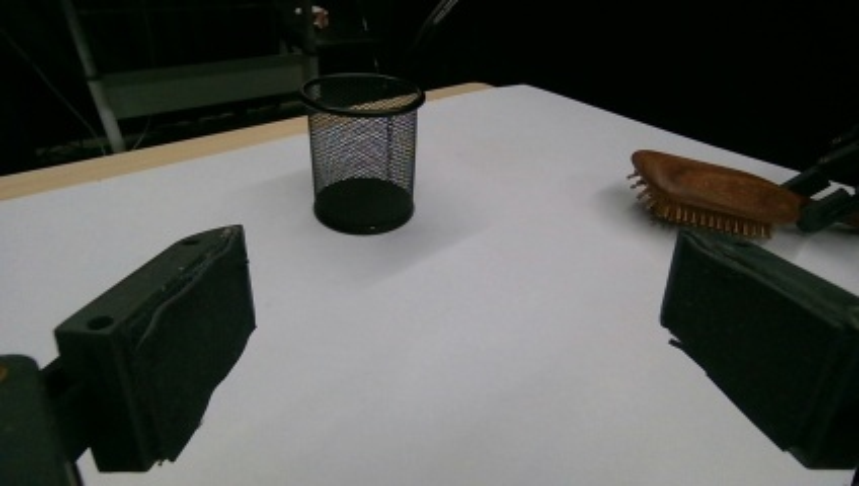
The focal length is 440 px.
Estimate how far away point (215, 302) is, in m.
0.079
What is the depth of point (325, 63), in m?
1.979
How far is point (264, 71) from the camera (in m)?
1.679
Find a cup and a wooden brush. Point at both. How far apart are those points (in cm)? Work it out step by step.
Cup: at (365, 207), depth ≈ 32.7 cm
Wooden brush: at (695, 193), depth ≈ 35.2 cm
Difference across the image ≈ 26.3 cm
Depth difference = 35.2 − 32.7 = 2.5 cm
Straight-line distance = √(difference across the image² + depth difference²) = √(26.3² + 2.5²) = 26.4 cm
